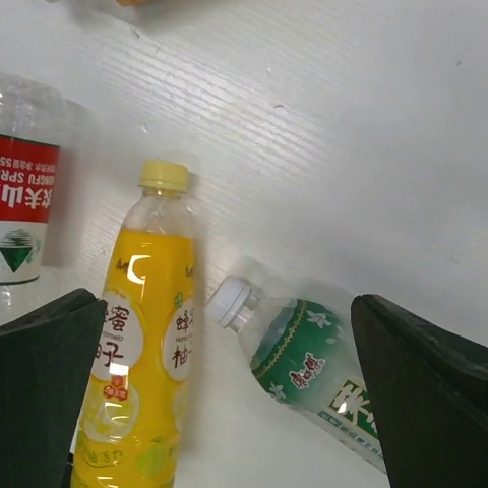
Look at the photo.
**Question:** Which direction and how far sideways to align the fingertips with the bottle near column 6, row 129 in inches? Answer in a sentence.
**Answer:** Seen from the wrist camera, the bottle near column 6, row 129 is offset from the fingertips by 5.1 inches left.

**Question:** Along the viewing direction, how far away is the yellow cap near column 165, row 175 in inches? Answer in a sentence.
**Answer:** Looking through the camera, the yellow cap near column 165, row 175 is about 10.7 inches away.

**Question:** How far is the white cap near column 225, row 304 from the end of the gripper fingers in inches? Answer in a sentence.
**Answer:** The gap between the jaw tips and the white cap near column 225, row 304 is about 4.5 inches.

